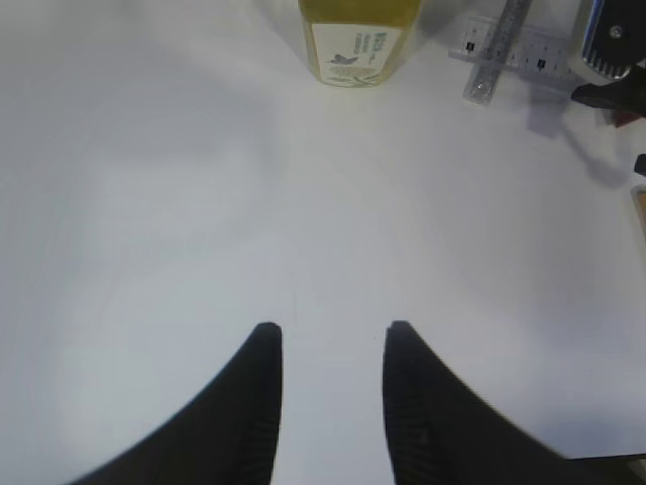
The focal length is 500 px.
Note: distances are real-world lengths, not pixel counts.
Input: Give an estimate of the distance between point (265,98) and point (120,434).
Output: 10.8 inches
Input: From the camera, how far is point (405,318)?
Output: 14.5 inches
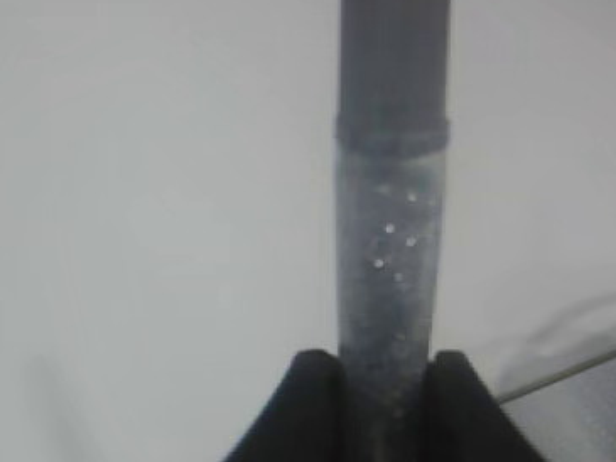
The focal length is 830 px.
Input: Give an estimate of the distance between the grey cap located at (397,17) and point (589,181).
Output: 17.2 inches
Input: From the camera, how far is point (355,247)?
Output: 4.4 inches
